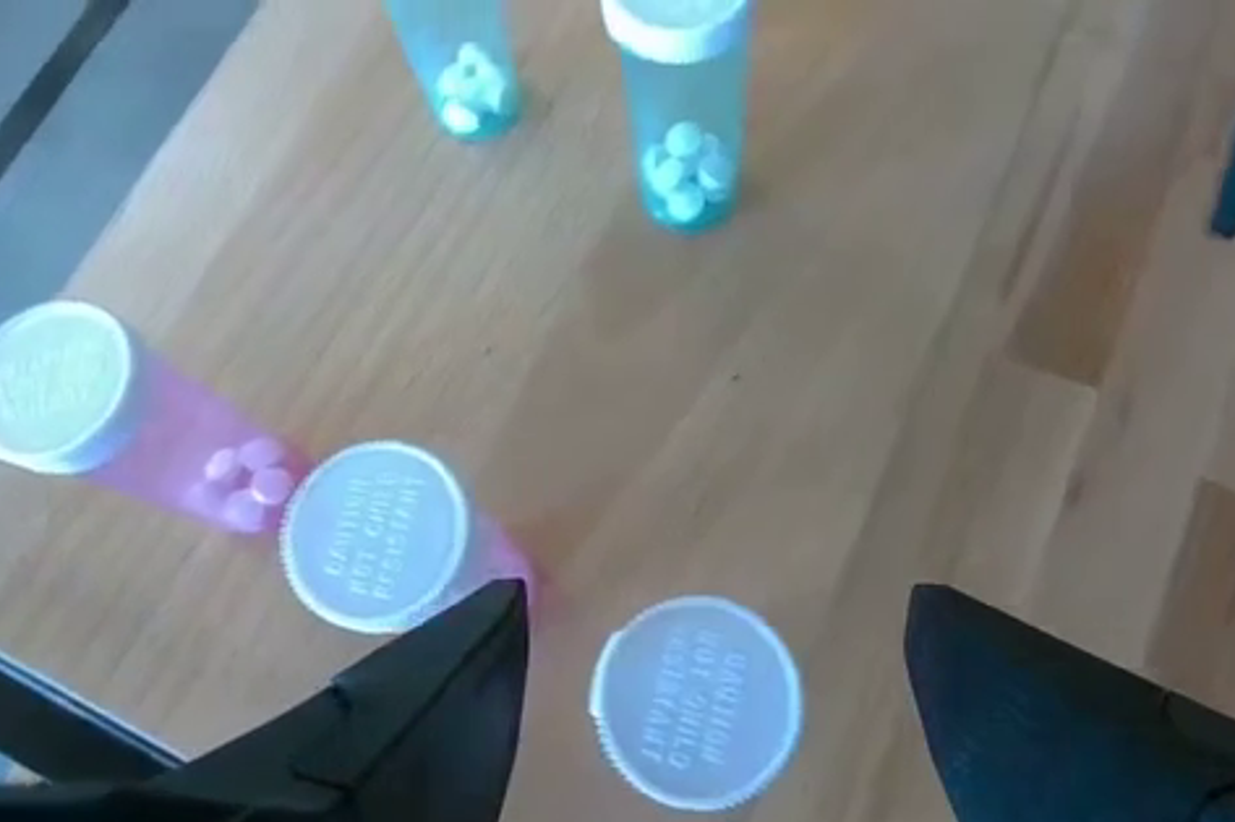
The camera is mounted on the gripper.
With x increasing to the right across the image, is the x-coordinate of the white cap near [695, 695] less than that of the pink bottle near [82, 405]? No
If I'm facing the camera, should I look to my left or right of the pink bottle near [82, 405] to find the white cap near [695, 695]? Left
